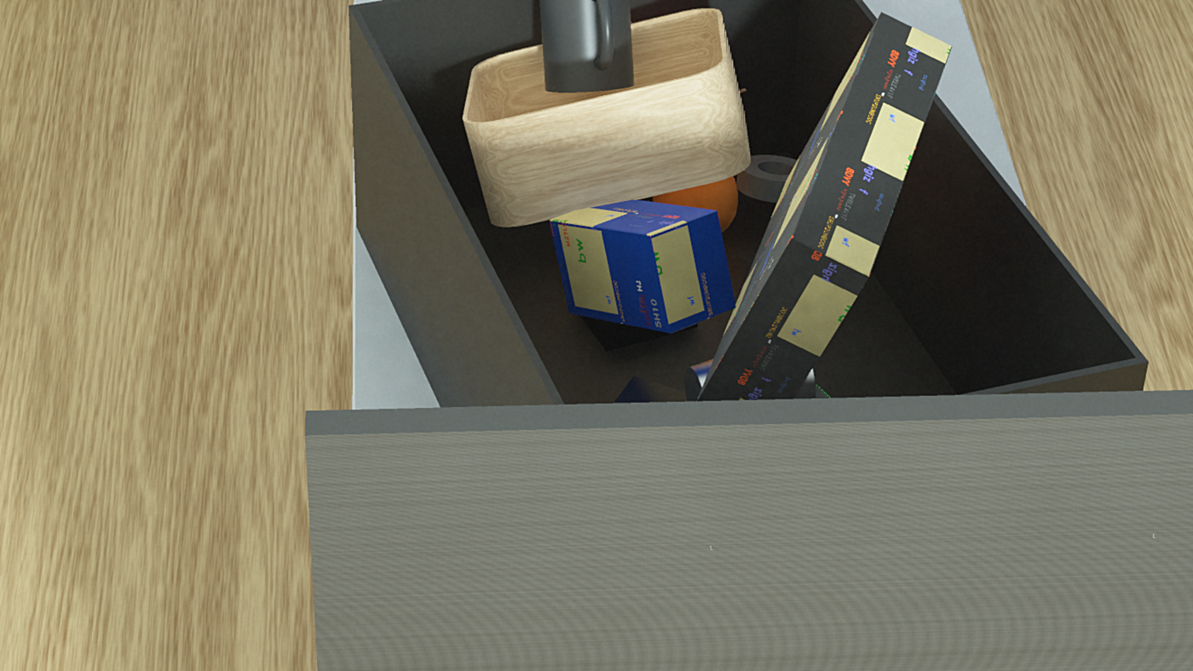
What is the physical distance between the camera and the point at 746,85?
2.38 meters

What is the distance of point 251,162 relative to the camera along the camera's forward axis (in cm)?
359.9

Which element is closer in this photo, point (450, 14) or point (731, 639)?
point (731, 639)

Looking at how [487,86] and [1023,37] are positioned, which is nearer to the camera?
[487,86]

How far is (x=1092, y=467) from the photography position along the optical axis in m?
1.48

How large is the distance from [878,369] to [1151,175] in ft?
5.04

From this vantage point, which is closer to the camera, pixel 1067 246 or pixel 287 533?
pixel 287 533

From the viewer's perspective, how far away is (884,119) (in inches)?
75.85

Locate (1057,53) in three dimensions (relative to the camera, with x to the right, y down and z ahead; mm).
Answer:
(647, -397, 3858)

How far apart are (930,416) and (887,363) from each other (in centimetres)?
75.6

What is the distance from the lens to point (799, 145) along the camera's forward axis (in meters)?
2.40

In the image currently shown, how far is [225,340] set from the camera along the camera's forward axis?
10.845ft

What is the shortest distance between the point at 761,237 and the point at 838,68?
0.521 ft

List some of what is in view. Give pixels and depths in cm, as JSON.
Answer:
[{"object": "box", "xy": [829, 218], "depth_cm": 184.4}]

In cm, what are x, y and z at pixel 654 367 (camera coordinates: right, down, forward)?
(4.7, 2.6, 219.3)

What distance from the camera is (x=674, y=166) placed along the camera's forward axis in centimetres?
207.4

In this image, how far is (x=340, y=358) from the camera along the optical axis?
10.776ft

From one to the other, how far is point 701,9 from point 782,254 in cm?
44.5
